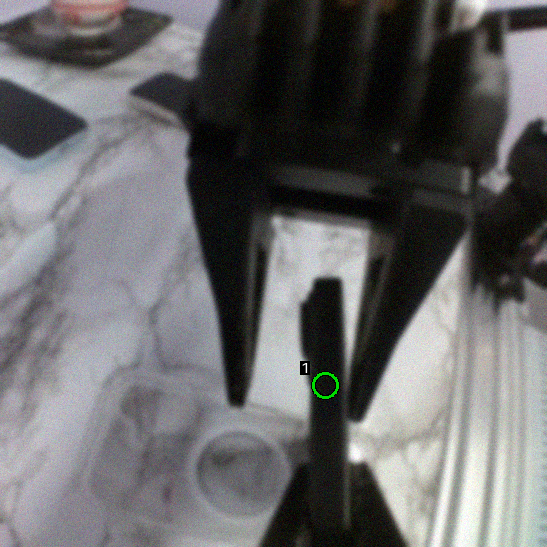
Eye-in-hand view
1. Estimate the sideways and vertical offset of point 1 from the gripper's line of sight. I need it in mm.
Left by 2 millimeters, then up by 33 millimeters.
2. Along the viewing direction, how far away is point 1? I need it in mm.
Approximately 80 millimeters.
